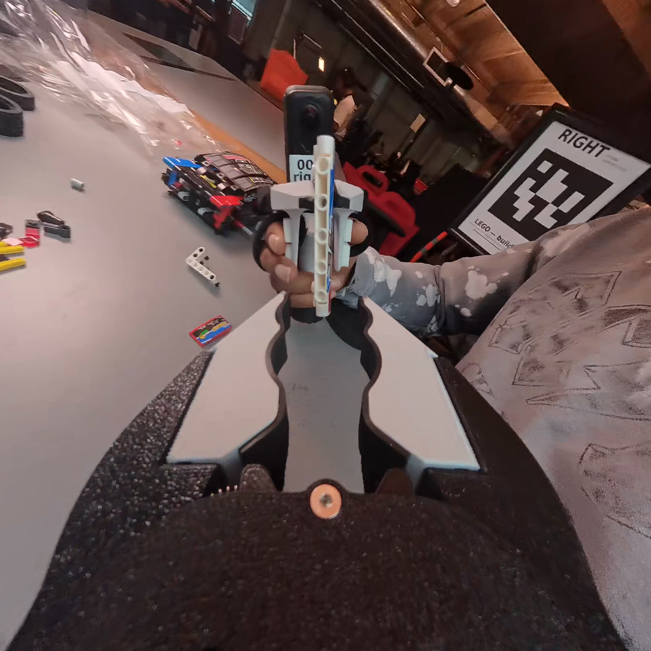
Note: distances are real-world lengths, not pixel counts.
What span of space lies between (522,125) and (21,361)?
6.77 m

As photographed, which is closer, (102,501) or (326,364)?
(102,501)

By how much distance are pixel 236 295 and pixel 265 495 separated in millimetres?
266

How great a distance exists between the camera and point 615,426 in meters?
0.18

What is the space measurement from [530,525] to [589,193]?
746mm

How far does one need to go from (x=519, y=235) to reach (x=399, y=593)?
2.501ft

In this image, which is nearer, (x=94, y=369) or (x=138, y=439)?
(x=138, y=439)

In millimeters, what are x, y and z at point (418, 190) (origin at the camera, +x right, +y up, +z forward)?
(1620, 2367, 4772)

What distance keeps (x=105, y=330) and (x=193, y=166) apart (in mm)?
252

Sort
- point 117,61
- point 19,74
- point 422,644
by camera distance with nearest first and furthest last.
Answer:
point 422,644, point 19,74, point 117,61

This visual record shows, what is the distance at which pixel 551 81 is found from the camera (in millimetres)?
3074

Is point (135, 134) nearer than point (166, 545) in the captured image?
No

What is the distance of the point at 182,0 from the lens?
293.1 centimetres

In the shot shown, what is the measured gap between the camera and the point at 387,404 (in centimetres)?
7.6

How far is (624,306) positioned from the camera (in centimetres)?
22.1

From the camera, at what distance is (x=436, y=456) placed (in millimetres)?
64

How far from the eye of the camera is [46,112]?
0.33 metres

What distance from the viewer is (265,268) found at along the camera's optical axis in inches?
8.56

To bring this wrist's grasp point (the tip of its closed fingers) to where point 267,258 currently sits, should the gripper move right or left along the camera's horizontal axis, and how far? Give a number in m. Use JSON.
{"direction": "left", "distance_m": 0.045}

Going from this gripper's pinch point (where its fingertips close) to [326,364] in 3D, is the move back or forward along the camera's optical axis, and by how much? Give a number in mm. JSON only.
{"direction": "forward", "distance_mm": 147}

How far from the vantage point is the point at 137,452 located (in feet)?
0.21

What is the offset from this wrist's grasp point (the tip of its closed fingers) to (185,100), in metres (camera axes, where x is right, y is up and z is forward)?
(-0.299, 0.467, 0.433)

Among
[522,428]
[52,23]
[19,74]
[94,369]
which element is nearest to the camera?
[94,369]

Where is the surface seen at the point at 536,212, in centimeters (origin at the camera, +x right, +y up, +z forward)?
(46.2, 24.8, 59.8)

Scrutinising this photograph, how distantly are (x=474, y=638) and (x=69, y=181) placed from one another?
1.340 ft

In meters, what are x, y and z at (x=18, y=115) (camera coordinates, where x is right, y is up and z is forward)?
(-0.299, 0.204, 0.266)

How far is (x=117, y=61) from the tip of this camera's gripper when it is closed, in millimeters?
633
